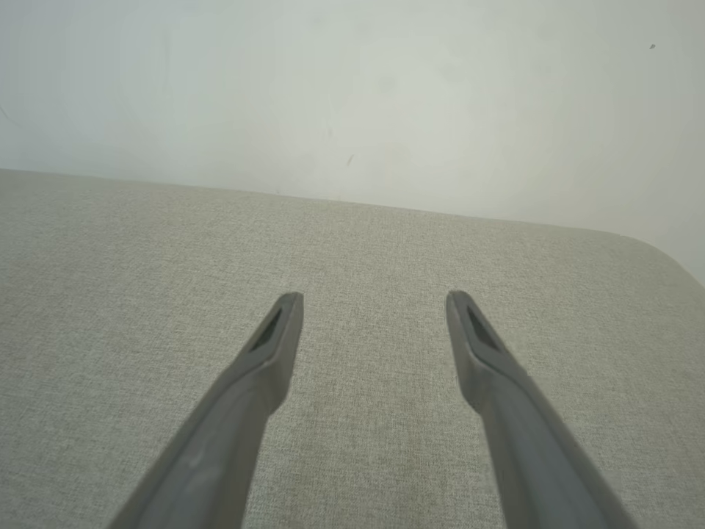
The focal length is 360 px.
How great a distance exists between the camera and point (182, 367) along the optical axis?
222mm

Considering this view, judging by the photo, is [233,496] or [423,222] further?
[423,222]

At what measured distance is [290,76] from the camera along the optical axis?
19.58 inches

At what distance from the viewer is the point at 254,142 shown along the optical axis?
55.9 centimetres

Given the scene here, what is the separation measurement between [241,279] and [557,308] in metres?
0.257

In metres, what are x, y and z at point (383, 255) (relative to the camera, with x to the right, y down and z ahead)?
(0.028, -0.008, 0.326)

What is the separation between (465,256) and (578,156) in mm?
316

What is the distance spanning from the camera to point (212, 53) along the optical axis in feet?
1.625

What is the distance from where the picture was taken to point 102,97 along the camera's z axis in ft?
1.810

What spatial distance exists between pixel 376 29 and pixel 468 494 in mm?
498

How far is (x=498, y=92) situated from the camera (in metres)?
0.469

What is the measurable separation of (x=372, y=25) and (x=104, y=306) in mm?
429

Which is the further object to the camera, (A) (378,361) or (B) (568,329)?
(B) (568,329)

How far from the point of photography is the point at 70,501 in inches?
6.67

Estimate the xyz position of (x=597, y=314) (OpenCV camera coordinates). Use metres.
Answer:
(0.205, 0.042, 0.284)

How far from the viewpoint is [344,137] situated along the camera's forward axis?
53.5 cm

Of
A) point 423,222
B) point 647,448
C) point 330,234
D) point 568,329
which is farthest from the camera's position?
point 423,222

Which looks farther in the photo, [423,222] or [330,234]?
[423,222]

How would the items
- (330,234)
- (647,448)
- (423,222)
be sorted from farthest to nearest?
(423,222) → (330,234) → (647,448)

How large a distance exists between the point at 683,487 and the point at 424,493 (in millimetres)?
149

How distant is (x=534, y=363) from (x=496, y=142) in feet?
1.223

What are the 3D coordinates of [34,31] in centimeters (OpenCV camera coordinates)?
(-44.5, -32.6, 51.0)

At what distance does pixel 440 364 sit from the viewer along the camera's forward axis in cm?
23.2
